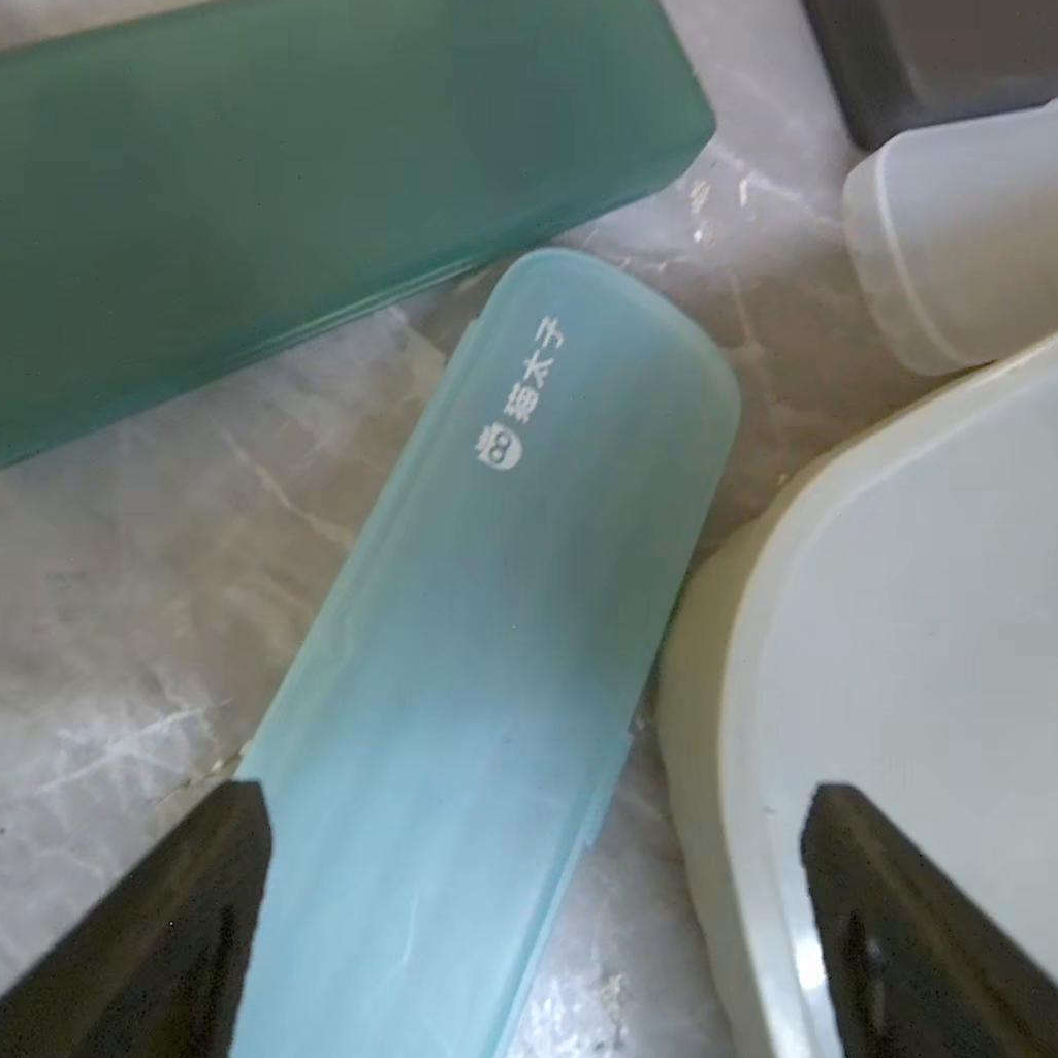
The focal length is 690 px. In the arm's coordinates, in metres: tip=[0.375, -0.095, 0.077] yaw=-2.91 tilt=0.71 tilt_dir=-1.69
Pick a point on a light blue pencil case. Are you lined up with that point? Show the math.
Light blue pencil case: pixel (495, 633)
Going straight down, the gripper lands at: (451, 740)
Gap right in the picture ≈ 0.009 m
Gap up in the picture ≈ 0.020 m
Picture right, in the arm's axes = (cos(yaw), sin(yaw)) = (cos(-2.91), sin(-2.91)) = (-0.973, -0.230)
Picture up, in the arm's axes = (-sin(yaw), cos(yaw)) = (0.230, -0.973)
Move = gap right × picture right + gap up × picture up = 0.009 × (-0.973, -0.230) + 0.020 × (0.230, -0.973) = (-0.004, -0.022) m
Target = tip + move = (0.375, -0.095) + (-0.004, -0.022) = (0.371, -0.117) m
Length of the move = √((-0.004)² + (-0.022)²) = 0.022 m
Lined up (within 0.02 m)? 0.022 ≥ 0.02, so no
